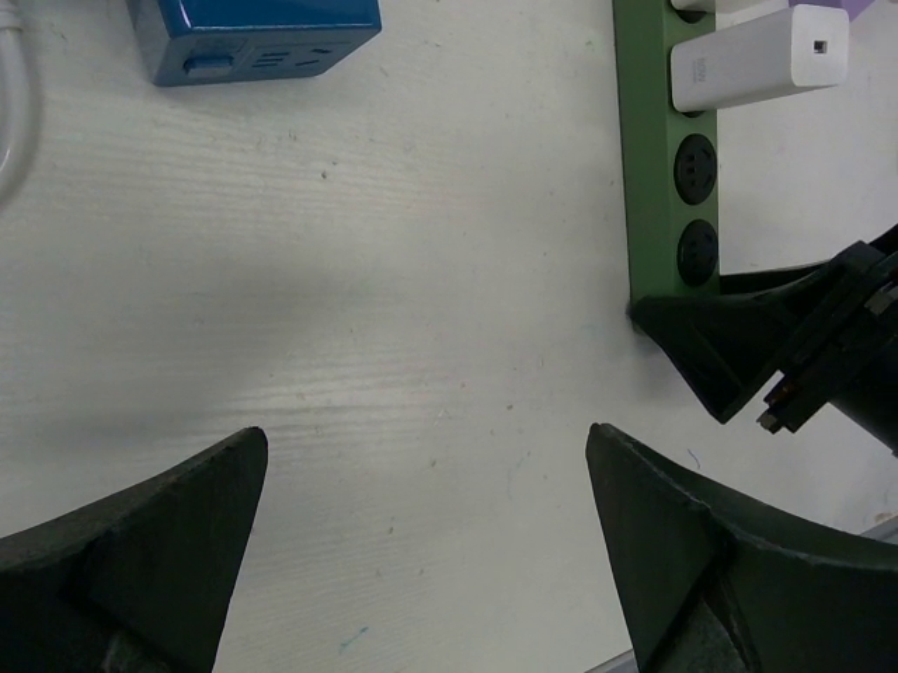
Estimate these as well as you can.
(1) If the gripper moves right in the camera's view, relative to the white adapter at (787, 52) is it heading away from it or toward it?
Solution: Toward it.
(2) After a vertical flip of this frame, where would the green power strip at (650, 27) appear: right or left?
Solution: Right.
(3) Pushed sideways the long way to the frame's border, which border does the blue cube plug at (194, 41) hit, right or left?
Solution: Right.
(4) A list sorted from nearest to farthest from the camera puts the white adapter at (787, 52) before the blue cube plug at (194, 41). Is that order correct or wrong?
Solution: Wrong.
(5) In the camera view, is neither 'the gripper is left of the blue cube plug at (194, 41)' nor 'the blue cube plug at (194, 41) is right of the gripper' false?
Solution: No.
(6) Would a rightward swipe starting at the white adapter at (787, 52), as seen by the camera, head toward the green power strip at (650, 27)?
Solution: No.
